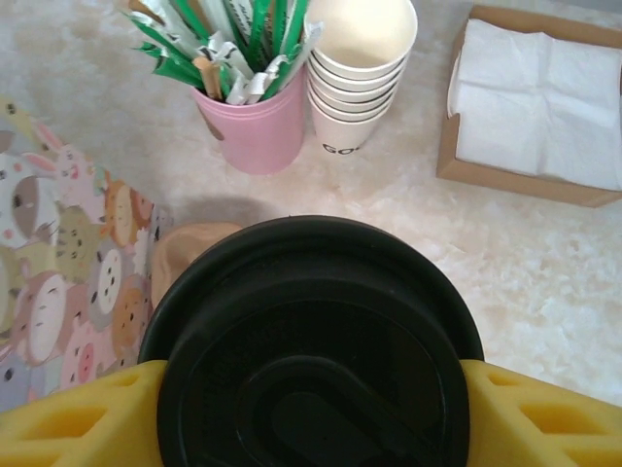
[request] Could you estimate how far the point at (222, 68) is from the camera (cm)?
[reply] 25.2 cm.
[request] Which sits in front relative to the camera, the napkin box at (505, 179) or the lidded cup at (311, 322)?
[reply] The lidded cup.
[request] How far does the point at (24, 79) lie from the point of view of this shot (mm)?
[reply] 483 mm.
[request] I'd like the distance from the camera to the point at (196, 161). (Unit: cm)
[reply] 46.8 cm.
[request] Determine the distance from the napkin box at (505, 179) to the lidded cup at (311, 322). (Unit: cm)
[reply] 43.5 cm.
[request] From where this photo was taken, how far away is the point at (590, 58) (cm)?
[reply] 46.9 cm.
